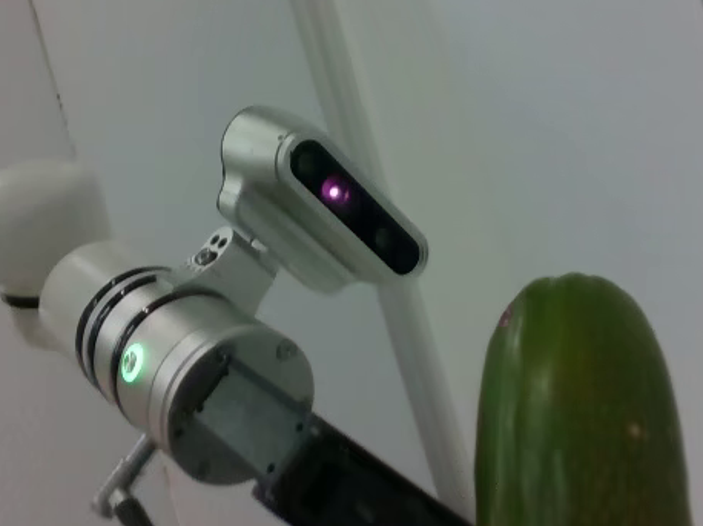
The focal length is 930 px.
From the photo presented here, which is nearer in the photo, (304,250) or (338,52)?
(304,250)

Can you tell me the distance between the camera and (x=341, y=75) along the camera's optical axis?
114.5cm

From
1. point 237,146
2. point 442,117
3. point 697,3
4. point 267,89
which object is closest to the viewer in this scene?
point 237,146

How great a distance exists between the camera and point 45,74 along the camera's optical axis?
1.24m

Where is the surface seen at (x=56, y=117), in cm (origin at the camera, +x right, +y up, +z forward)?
(-39.2, 19.4, 123.8)

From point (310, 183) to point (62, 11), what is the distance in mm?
1036

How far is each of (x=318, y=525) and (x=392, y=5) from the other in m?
0.72

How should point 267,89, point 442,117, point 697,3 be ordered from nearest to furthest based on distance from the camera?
point 697,3
point 442,117
point 267,89

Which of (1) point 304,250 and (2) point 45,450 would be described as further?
(2) point 45,450

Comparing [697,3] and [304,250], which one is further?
[697,3]

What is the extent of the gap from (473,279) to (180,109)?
51.4cm

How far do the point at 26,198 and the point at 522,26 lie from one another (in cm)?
43.9

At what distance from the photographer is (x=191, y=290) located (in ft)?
1.09

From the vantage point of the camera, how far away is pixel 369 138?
1.11 meters

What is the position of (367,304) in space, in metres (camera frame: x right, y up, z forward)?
(0.021, -0.054, 1.211)

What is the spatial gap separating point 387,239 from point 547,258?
0.45 meters

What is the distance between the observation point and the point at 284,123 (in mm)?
330

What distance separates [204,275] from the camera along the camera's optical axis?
335 millimetres

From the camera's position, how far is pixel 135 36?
1.24 m

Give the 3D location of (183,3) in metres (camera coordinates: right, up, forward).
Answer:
(-0.224, 0.347, 1.237)

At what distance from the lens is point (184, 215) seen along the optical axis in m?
1.23

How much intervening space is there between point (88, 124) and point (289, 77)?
27.5 cm

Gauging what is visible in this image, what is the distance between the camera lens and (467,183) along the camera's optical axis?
2.889ft
